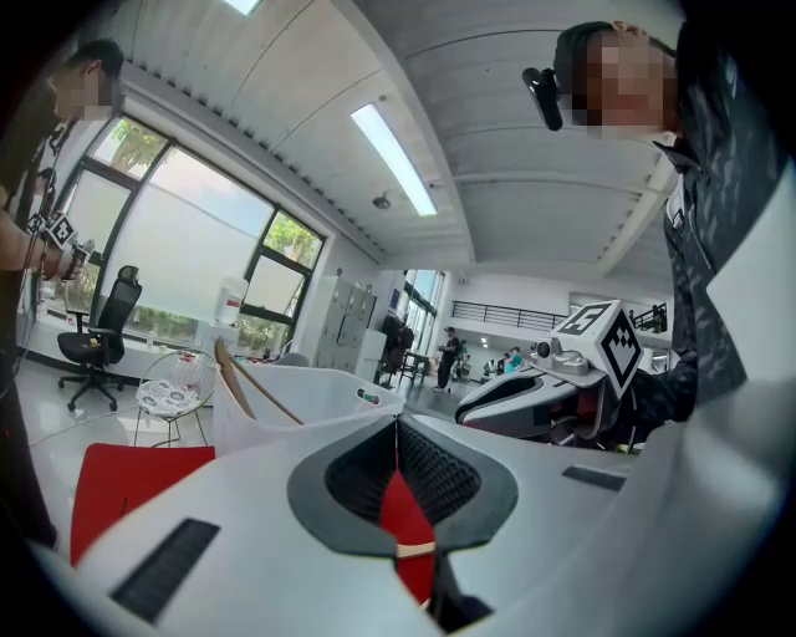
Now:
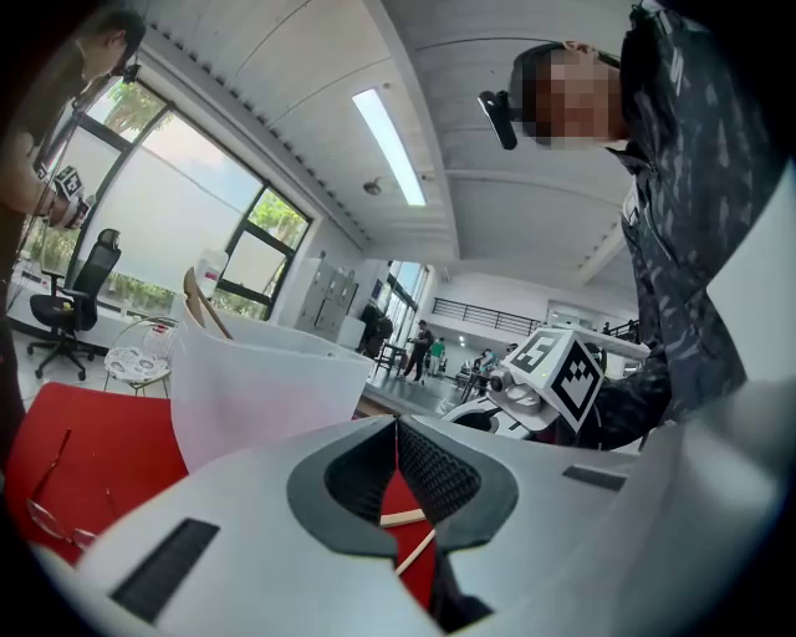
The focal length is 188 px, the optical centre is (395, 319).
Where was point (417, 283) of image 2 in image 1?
[434, 288]
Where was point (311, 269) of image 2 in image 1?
[329, 287]
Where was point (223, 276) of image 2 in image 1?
[244, 301]
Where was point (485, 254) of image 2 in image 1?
[501, 255]
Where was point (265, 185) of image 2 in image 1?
[276, 209]
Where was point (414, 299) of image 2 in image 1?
[433, 304]
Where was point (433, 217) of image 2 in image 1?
[445, 223]
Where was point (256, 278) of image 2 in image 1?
[277, 299]
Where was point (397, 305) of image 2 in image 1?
[416, 312]
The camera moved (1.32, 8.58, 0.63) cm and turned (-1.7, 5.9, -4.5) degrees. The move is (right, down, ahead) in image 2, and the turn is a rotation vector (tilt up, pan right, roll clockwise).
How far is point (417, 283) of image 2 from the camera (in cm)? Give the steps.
In image 1: (434, 288)
Lens distortion: small
With the camera's turn undone = (434, 288) rotated by (1.7, -5.9, 4.5) degrees = (417, 285)
Shift in y = 285 − 283 = 2 px, too small to triangulate
Depth ≈ 455.3 cm
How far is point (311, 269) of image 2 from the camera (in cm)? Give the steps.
In image 1: (329, 287)
Lens distortion: small
With the camera's turn undone = (329, 287) rotated by (1.7, -5.9, 4.5) degrees = (309, 274)
Shift in y = 274 − 269 = 5 px, too small to triangulate
Depth ≈ 247.4 cm
